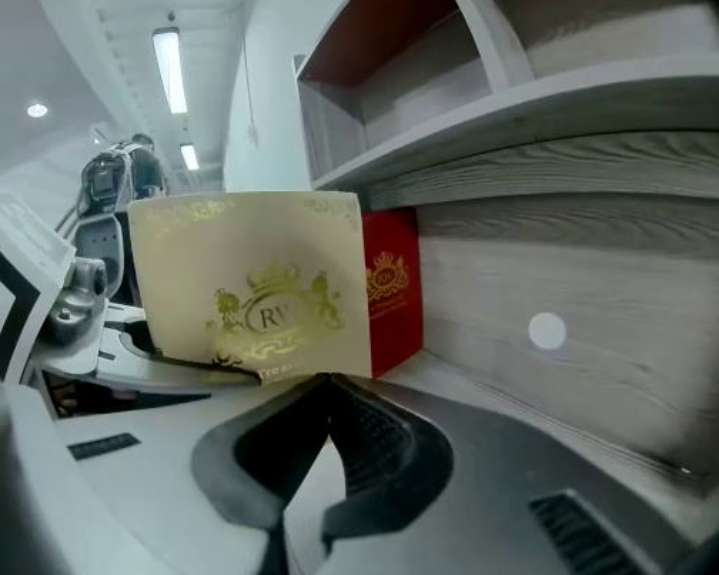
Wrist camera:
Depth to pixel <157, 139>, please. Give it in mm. ~1825 millimeters
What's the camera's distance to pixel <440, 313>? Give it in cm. ~38.2 centimeters
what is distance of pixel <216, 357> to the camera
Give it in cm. ~11.3 centimeters
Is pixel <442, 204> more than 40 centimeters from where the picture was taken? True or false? false
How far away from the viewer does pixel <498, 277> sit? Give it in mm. ~277 millimeters
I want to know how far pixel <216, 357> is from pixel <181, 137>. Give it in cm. ~376.0 centimeters
